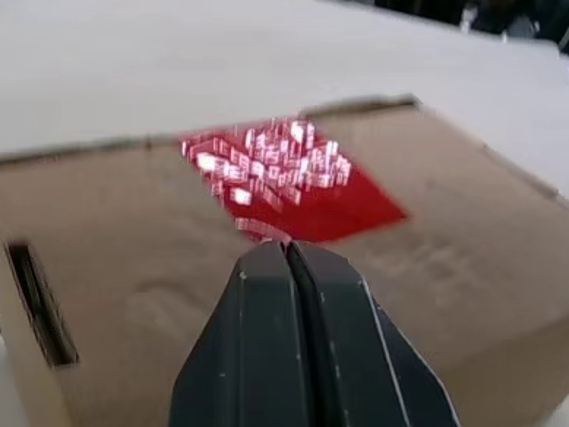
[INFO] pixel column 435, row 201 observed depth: 15.4 centimetres
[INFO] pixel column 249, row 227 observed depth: 12.9 centimetres
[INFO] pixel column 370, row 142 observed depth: 17.7 centimetres
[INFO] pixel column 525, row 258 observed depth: 13.9 centimetres
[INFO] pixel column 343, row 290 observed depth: 7.4 centimetres
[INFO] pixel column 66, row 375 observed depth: 9.1 centimetres
